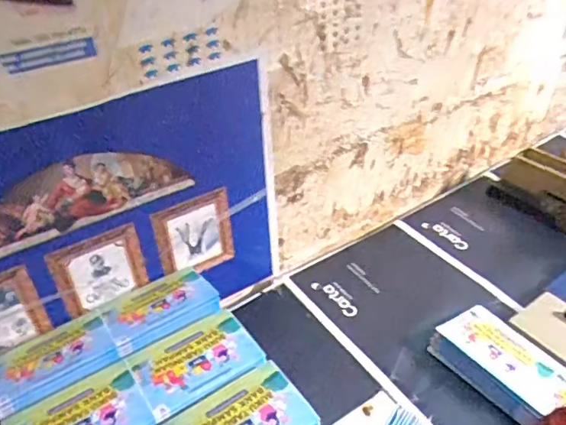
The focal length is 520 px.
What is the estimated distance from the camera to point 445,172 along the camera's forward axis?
3.820 ft

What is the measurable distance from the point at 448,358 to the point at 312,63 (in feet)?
1.641

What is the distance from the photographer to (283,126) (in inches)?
32.04

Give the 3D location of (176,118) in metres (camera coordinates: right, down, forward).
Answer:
(-0.146, -0.129, 0.710)

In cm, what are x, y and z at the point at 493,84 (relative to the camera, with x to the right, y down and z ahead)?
(45.1, -27.5, 111.1)

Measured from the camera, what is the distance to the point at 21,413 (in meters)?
0.629

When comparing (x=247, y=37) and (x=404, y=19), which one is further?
(x=404, y=19)

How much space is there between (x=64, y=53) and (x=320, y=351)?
1.858 feet

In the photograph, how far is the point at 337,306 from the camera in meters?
0.909

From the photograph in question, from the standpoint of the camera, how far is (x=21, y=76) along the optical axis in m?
0.574

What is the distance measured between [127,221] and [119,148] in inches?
4.44

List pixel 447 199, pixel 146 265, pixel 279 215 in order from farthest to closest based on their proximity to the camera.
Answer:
pixel 447 199
pixel 279 215
pixel 146 265

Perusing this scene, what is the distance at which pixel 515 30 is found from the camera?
1.092 meters

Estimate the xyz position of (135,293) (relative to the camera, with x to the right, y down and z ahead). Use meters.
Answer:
(-0.226, 0.125, 0.792)

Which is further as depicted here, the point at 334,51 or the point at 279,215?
the point at 279,215

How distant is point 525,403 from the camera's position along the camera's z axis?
2.379ft

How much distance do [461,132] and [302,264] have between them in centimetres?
46.4

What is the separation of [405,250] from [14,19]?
2.501 ft

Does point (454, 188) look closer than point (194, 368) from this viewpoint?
No

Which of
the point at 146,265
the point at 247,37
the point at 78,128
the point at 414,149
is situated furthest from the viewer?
the point at 414,149

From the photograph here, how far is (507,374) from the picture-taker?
75.9 centimetres

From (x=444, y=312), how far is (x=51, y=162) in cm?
65.4

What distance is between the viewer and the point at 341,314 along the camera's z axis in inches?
35.25
